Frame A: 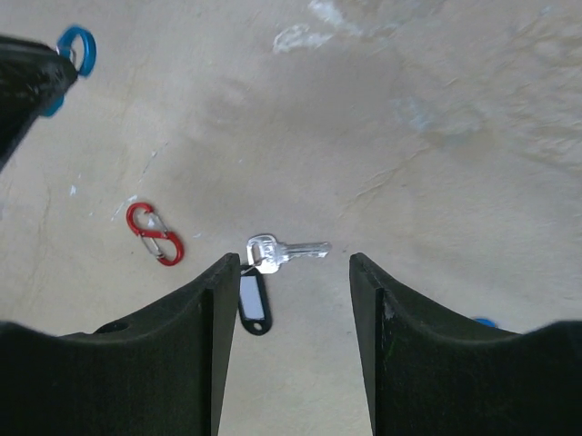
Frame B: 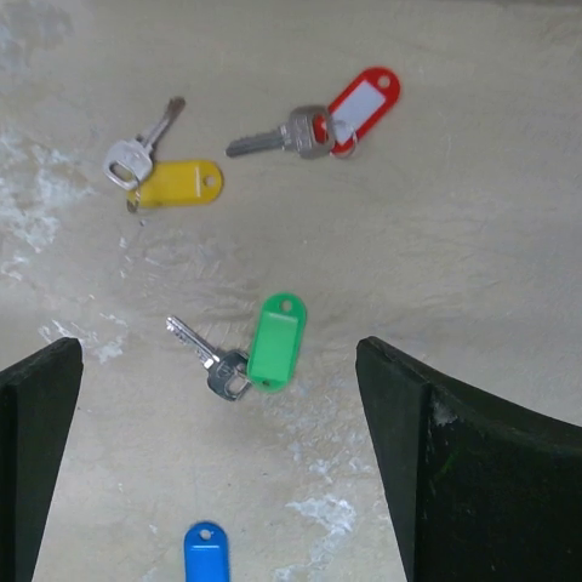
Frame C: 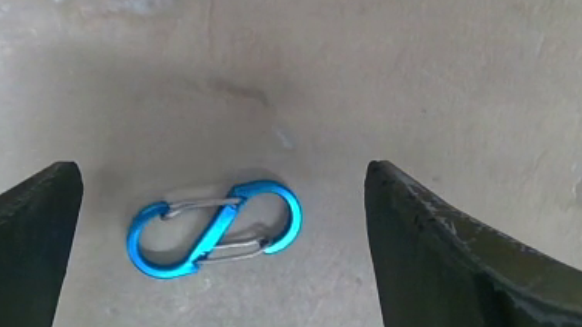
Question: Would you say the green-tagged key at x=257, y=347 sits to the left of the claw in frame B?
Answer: nope

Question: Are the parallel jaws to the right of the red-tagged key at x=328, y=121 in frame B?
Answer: nope

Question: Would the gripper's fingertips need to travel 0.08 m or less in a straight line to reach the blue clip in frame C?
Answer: yep

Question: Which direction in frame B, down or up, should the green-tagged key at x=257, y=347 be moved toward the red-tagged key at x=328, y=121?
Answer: up

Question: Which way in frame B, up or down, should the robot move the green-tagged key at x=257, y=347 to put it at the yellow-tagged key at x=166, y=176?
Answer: up

